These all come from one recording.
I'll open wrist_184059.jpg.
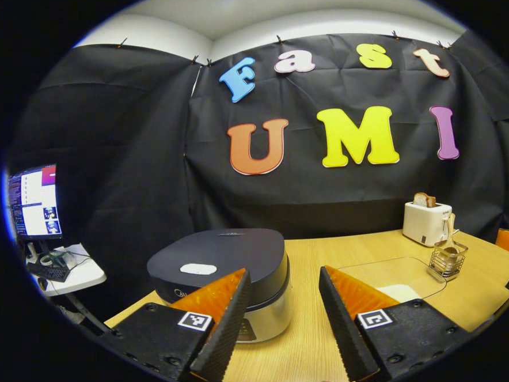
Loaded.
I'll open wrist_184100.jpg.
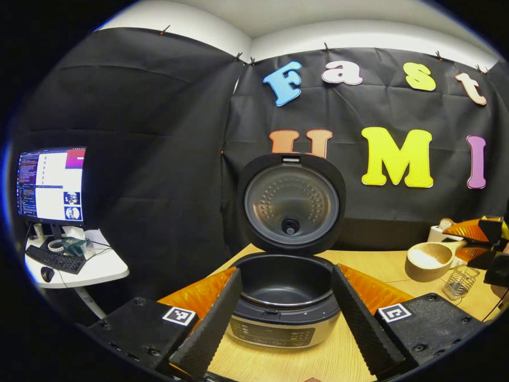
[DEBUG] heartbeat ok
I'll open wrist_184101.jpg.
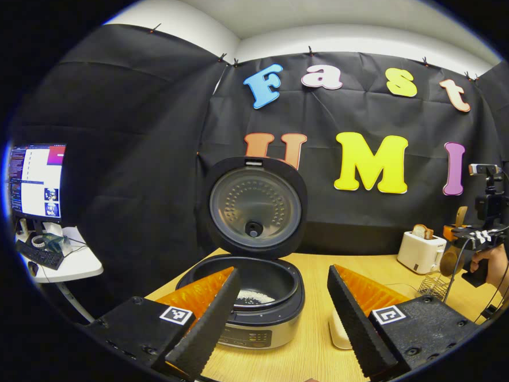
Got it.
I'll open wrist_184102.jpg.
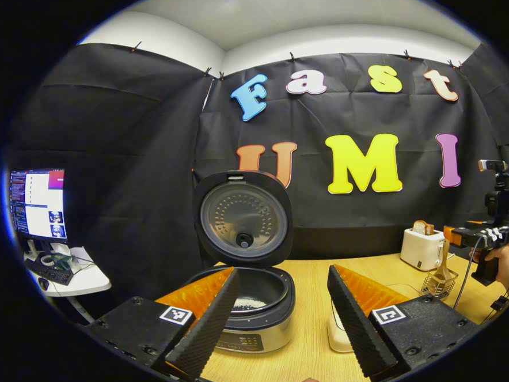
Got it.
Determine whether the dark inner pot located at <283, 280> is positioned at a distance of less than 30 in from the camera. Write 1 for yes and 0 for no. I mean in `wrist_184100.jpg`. 1
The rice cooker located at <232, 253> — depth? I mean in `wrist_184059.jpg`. about 9.5 in
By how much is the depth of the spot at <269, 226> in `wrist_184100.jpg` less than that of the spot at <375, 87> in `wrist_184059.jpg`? 7.6 in
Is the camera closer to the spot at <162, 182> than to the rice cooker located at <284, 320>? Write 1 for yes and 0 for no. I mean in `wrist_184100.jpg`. 0
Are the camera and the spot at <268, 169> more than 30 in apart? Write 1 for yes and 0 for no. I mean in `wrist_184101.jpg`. 0
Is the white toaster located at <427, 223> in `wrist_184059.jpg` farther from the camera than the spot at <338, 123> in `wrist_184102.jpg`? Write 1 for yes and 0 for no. 0
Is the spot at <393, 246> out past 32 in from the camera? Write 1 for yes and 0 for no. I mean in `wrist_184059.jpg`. 0
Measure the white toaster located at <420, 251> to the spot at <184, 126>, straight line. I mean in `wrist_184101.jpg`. about 50.0 in
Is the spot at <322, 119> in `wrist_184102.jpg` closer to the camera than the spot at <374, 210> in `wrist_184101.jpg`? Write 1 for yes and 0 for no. 0
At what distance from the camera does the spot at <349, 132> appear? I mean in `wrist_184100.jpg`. about 28.1 in
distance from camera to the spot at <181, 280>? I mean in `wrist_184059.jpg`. about 6.2 in
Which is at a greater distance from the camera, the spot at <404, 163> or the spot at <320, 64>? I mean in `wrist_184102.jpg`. the spot at <320, 64>
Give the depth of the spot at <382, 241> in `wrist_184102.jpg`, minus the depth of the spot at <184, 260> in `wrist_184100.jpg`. -7.2 in
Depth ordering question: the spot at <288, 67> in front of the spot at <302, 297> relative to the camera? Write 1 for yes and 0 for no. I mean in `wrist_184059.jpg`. 0
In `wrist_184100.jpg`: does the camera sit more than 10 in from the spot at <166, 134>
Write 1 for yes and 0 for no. 1
